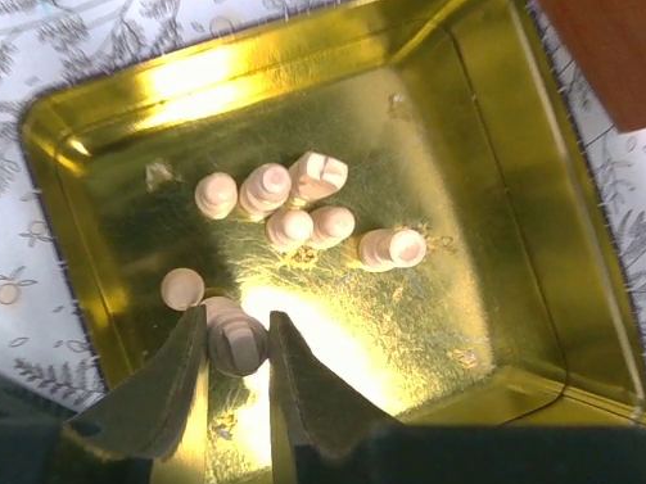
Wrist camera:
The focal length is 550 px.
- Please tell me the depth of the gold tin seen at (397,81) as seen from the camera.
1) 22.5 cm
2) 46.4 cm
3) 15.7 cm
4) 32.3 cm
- 1) 22.5 cm
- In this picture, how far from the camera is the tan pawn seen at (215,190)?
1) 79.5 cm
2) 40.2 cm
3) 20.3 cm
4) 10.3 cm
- 3) 20.3 cm
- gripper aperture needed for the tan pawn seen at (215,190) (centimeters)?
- 1.6 cm
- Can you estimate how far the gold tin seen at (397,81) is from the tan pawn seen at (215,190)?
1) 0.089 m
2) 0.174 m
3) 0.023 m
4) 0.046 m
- 1) 0.089 m
